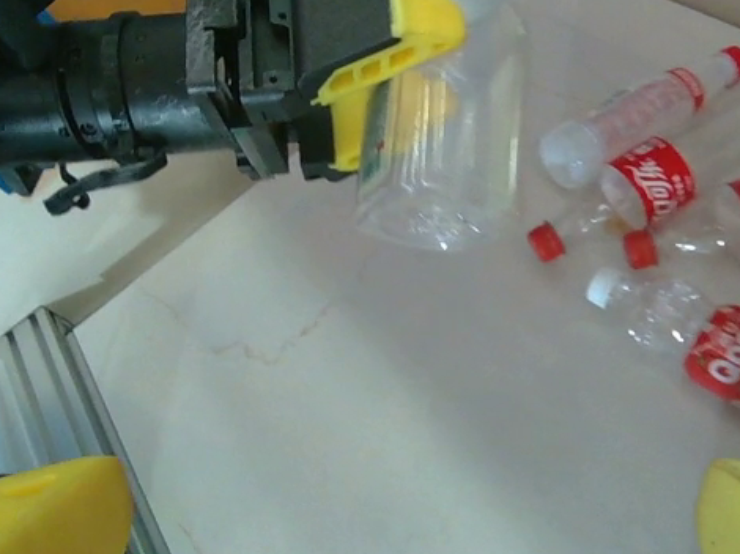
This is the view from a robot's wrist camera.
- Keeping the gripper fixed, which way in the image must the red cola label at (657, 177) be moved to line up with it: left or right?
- left
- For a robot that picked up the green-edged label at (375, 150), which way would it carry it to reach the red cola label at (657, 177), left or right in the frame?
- right
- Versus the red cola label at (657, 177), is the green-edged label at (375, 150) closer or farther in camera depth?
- closer
